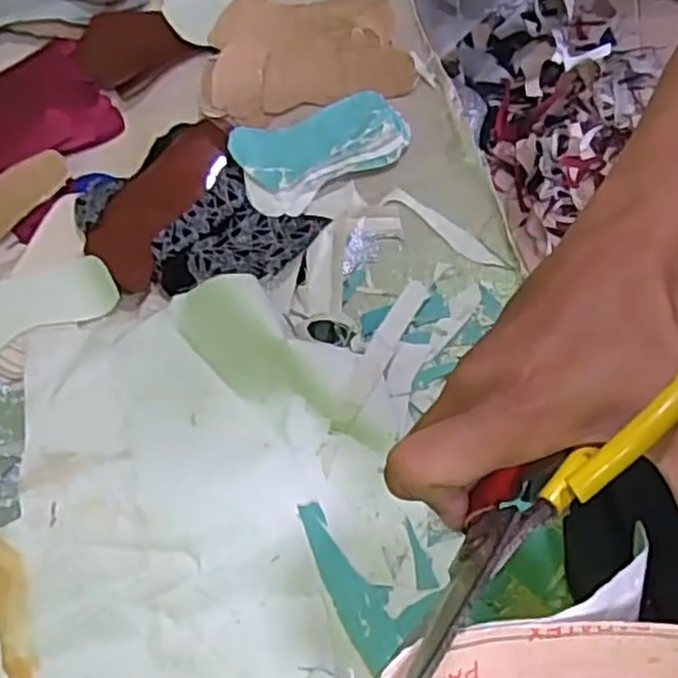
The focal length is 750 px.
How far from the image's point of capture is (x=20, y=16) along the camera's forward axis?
897mm

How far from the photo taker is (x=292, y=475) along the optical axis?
2.271 feet

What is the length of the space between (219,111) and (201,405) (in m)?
0.326

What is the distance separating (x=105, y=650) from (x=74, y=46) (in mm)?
650

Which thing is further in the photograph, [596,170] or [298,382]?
[596,170]

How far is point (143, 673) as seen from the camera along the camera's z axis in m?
0.662

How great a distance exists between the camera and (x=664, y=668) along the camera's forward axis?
0.221 metres

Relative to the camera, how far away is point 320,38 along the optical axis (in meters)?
0.841

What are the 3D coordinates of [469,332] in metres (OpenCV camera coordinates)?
(0.130, -0.007, 0.728)

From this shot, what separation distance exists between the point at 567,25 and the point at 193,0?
119.3 cm

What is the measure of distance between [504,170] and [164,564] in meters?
1.221

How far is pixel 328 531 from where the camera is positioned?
0.668 metres

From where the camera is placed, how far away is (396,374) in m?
0.700

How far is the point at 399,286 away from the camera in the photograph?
2.499 feet

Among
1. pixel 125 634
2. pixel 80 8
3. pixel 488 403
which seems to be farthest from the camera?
pixel 80 8

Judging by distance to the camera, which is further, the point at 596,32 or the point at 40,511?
the point at 596,32

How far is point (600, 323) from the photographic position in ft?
0.878

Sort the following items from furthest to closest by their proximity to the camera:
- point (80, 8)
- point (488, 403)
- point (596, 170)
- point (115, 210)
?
point (596, 170) > point (80, 8) > point (115, 210) > point (488, 403)

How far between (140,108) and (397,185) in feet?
0.953

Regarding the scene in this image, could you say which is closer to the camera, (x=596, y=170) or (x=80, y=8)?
(x=80, y=8)

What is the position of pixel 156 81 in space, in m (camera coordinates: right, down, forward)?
(-0.190, -0.279, 0.858)

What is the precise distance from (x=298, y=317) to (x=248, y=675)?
0.318m

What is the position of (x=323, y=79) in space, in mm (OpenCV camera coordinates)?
(-12, -284, 837)
